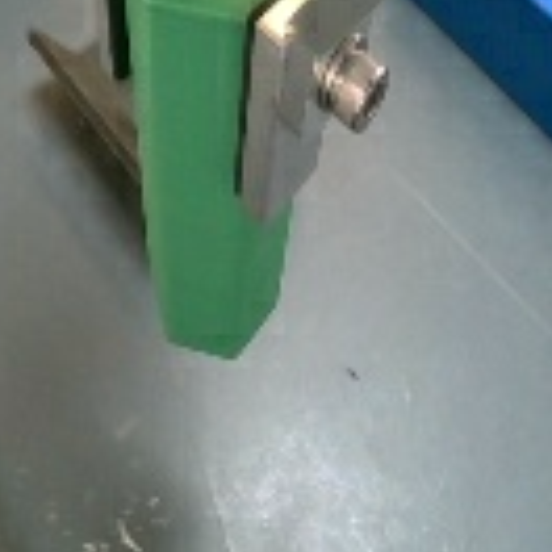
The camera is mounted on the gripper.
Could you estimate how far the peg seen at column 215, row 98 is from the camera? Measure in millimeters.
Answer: Looking through the camera, the peg seen at column 215, row 98 is about 124 mm away.
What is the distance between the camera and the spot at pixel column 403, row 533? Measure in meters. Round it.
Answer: The depth of the spot at pixel column 403, row 533 is 0.30 m.
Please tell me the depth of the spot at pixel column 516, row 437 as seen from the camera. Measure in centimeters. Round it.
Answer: Relative to the camera, the spot at pixel column 516, row 437 sits at a depth of 32 cm.
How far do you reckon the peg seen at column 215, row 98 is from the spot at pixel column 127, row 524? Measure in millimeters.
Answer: Between the peg seen at column 215, row 98 and the spot at pixel column 127, row 524, the distance is 196 mm.
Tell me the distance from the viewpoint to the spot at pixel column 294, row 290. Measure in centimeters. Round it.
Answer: The camera is separated from the spot at pixel column 294, row 290 by 34 cm.
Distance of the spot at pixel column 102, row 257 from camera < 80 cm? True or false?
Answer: True.
